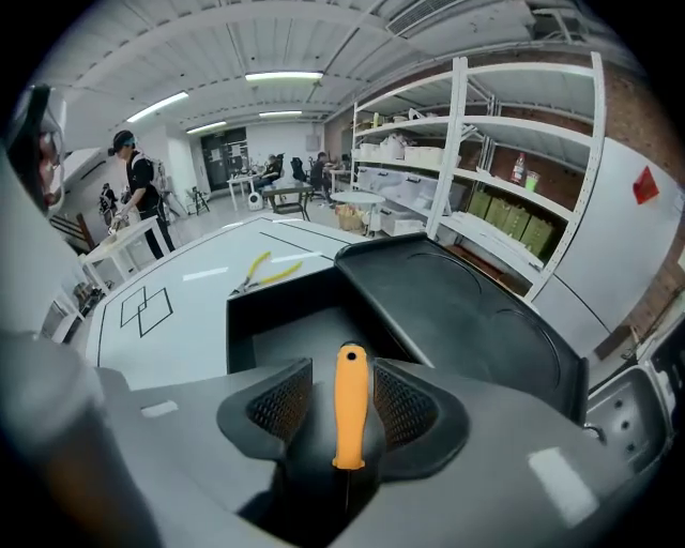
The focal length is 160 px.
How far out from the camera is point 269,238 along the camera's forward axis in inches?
14.56

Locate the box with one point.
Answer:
(448, 317)

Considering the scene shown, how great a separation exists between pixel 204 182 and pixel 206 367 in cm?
749.6

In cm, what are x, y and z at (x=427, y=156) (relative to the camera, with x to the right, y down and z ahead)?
(78.0, -110.1, 118.8)

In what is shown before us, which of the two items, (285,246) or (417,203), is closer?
(285,246)

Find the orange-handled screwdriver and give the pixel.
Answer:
(349,405)

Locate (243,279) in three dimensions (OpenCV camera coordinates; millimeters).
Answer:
(-169, 6, 251)

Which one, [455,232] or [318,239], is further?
[455,232]

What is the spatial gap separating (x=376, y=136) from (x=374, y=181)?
103.5 centimetres

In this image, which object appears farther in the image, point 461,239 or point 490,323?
point 461,239

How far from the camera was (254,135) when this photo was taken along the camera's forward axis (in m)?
4.152

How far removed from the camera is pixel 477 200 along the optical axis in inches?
42.84

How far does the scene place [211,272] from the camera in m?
0.259

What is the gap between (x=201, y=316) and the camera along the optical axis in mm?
185

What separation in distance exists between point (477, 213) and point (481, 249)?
48.5 cm

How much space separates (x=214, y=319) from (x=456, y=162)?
168.4 centimetres

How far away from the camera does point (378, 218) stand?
1.868 m

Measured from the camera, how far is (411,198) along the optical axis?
1517mm

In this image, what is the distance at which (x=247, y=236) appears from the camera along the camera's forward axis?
375 millimetres
